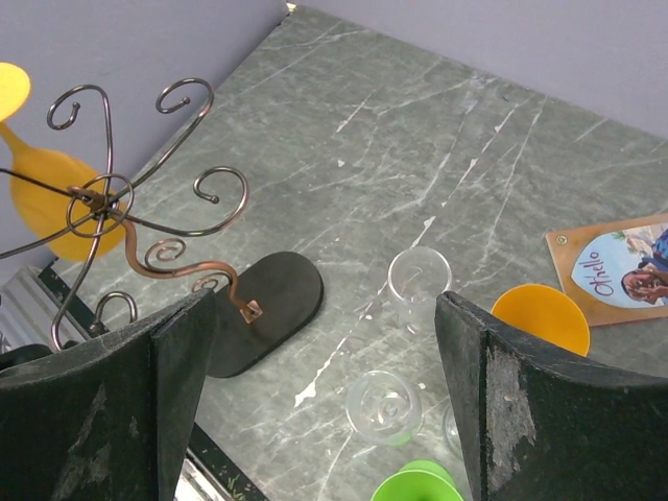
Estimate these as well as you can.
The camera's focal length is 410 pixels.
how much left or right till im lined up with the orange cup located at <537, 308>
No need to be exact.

Right 189 mm

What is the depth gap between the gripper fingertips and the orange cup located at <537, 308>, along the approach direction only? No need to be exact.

~121 mm

